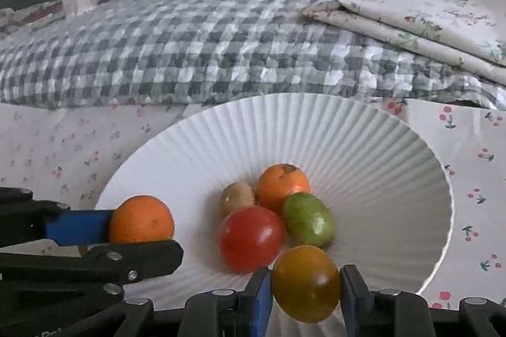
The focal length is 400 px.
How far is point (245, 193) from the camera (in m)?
0.245
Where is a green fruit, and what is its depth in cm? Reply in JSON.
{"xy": [308, 219], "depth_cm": 21.9}
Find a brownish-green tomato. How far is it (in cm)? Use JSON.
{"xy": [305, 276], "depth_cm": 13.0}
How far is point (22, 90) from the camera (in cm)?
44.6
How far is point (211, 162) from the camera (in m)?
0.279
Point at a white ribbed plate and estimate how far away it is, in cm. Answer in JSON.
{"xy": [384, 188], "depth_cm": 23.8}
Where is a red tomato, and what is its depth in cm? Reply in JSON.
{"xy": [252, 236], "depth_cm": 21.0}
